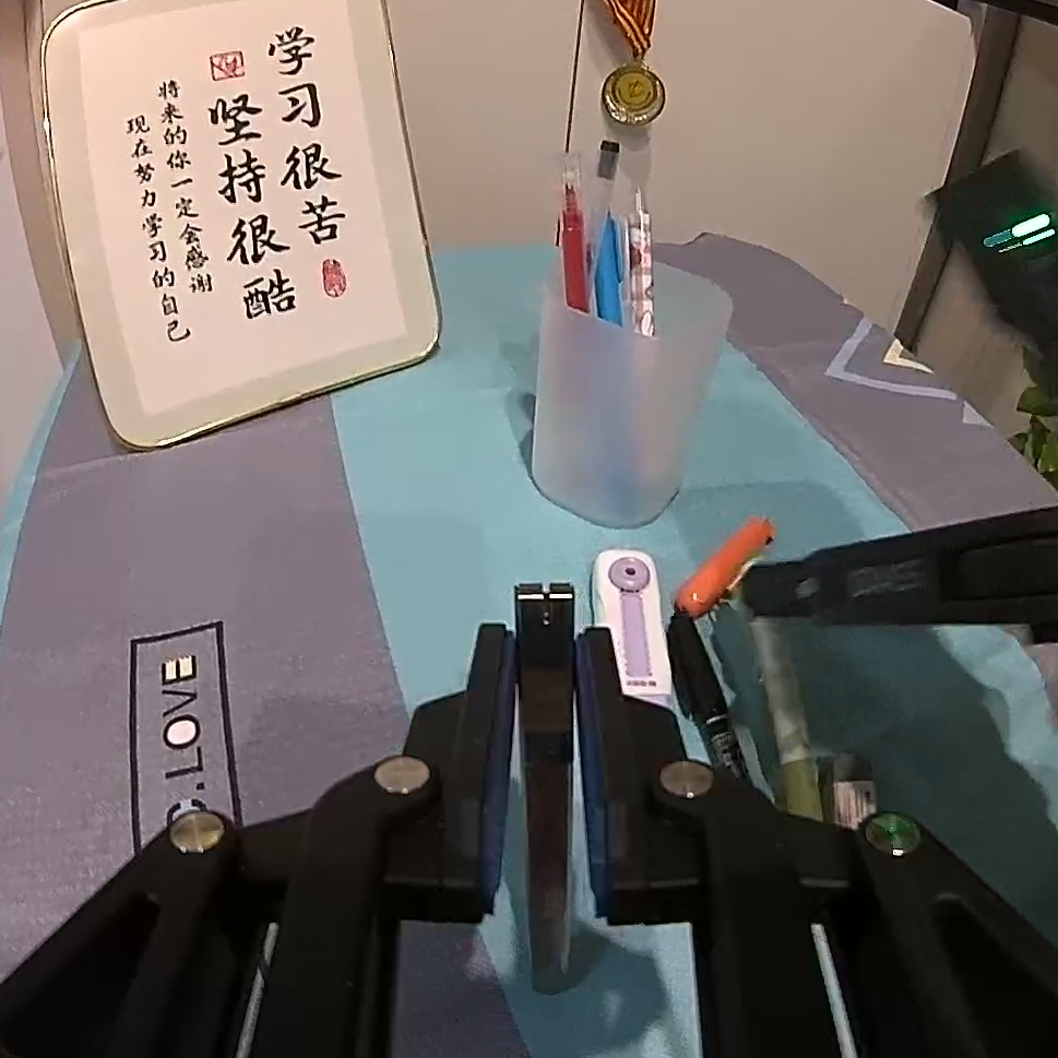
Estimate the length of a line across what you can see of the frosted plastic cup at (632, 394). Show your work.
Real size ~ 6.5 cm
Opposite edges: (539, 367), (696, 413)
Size in the image = sqrt((696 - 539)**2 + (413 - 367)**2) = 164 px
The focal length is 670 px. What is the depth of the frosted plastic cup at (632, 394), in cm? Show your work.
Distance from the camera = focal length * real size / size in the image = 670 * 6.5 / 164 = 26.6 cm
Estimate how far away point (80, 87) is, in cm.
22.5
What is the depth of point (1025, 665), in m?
0.240
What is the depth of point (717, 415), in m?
0.363
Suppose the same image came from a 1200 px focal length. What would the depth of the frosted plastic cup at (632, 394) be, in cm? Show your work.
Distance from the camera = focal length * real size / size in the image = 1200 * 6.5 / 164 = 47.6 cm
